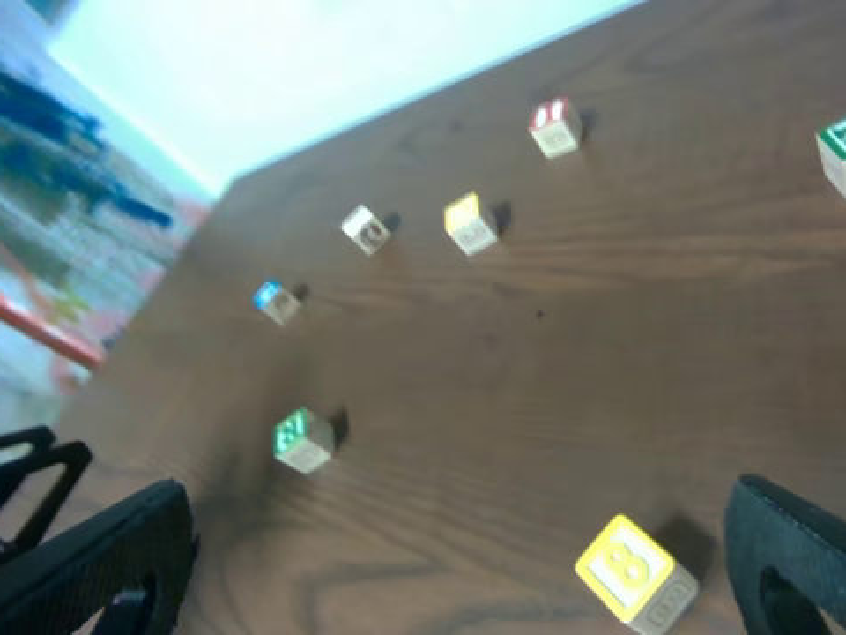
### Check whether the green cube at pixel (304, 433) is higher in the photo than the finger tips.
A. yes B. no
A

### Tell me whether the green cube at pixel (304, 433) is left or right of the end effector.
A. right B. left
B

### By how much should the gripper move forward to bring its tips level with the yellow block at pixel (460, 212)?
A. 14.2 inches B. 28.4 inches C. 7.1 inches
A

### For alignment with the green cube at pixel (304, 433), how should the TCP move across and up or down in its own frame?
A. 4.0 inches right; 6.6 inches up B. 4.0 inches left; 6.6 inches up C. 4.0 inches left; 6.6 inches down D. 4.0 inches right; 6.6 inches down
C

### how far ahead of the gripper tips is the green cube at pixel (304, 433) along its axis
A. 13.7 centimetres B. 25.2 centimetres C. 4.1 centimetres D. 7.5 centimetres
B

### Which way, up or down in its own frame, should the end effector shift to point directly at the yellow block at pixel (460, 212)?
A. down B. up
A

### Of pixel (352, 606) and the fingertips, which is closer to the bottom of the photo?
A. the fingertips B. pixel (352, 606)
B

